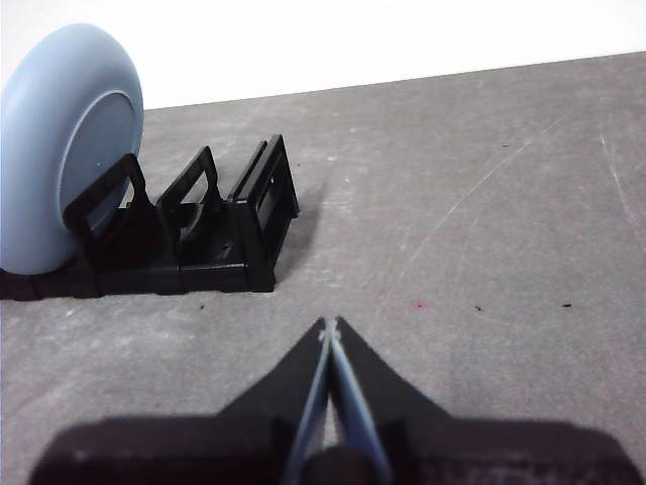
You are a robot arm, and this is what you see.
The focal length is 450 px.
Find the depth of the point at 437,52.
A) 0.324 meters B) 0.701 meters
B)
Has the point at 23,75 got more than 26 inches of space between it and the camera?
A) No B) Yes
A)
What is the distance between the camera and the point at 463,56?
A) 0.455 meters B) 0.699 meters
B)
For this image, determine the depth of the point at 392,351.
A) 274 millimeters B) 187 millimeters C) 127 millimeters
A)
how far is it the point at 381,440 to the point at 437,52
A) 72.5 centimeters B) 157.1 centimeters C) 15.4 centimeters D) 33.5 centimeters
A)
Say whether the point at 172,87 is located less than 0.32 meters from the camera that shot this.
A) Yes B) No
B)
